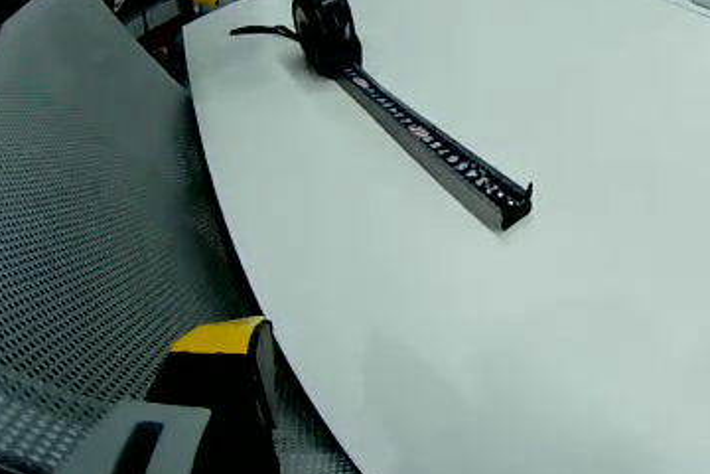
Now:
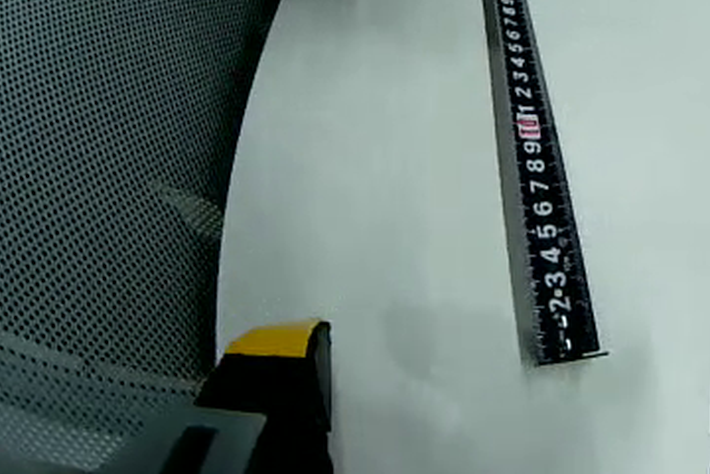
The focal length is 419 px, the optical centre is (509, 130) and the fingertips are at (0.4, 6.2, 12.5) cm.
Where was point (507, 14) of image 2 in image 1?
[371, 92]
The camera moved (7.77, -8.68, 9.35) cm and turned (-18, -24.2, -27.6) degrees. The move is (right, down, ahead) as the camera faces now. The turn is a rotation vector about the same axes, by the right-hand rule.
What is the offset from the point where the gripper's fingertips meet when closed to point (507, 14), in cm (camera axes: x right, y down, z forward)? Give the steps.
Match in image 1: (371, 92)
Lens distortion: small
With the camera's turn undone = (371, 92) rotated by (18, 24.2, 27.6) degrees = (612, -64)
Shift in x = 612 − 507 = 105 px
Pixels from centre = 612 − 509 = 103 px
Depth = (focal length × move right − pixels from centre × move ahead) / shift = (419 × 7.77 − 103 × 9.35) / 105 = (3255.63 − 963.05) / 105 = 2292.58 / 105 = 21.8 cm
Right of the camera = (x − centre x) × depth / focal length = (507 − 509) × 21.8 / 419 = -0.1 cm
Down from the camera = (y − centre y) × depth / focal length = (14 − 130) × 21.8 / 419 = -6.0 cm
From the fingertips = (right, down, depth) − fingertips = (-0.1, -6.0, 21.8) − (0.4, 6.2, 12.5) = (-0.5, -12.2, 9.3) cm
Between the fingers? no
